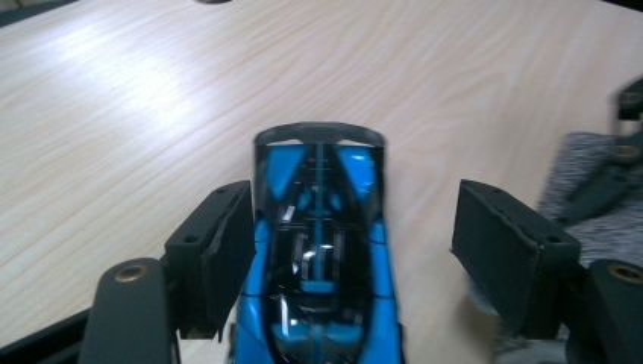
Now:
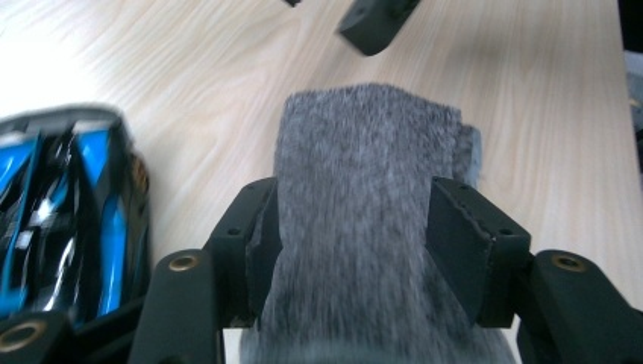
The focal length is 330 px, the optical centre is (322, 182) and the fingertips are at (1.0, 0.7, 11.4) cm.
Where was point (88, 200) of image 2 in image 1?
[358, 210]
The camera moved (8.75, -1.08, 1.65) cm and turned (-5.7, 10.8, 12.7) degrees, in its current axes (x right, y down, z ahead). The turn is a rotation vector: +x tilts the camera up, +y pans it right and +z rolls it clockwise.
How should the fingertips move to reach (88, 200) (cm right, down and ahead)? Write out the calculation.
Same point in image 1: (358, 210)
Lens distortion: small
Without the rotation = (358, 210) rotated by (5.7, -10.8, -12.7) degrees = (298, 176)
Shift in x = 298 − 88 = 210 px
Pixels from centre = 298 − 322 = -24 px
Depth = (focal length × move right − pixels from centre × move ahead) / shift = (330 × 8.75 − (-24) × 1.65) / 210 = (2887.5 − (-39.6)) / 210 = 2927.1 / 210 = 13.9 cm
Right of the camera = (x − centre x) × depth / focal length = (88 − 322) × 13.9 / 330 = -9.9 cm
Down from the camera = (y − centre y) × depth / focal length = (200 − 182) × 13.9 / 330 = 0.8 cm
Offset = (right, down, depth) − fingertips = (-9.9, 0.8, 13.9) − (1.0, 0.7, 11.4) = (-10.9, 0.1, 2.5) cm
Between the fingers? no
